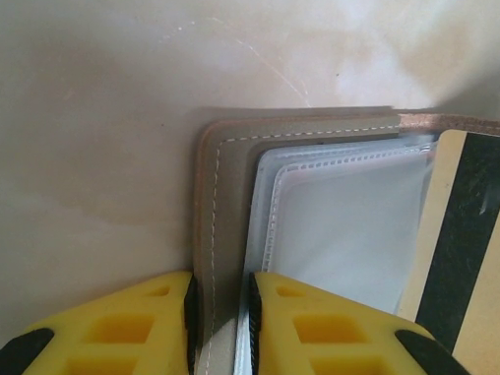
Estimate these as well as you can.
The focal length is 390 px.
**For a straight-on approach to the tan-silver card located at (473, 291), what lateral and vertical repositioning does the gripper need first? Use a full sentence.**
Pointing the fingers straight at the tan-silver card located at (473, 291) calls for a shift of 71 millimeters to the right and 13 millimeters down.

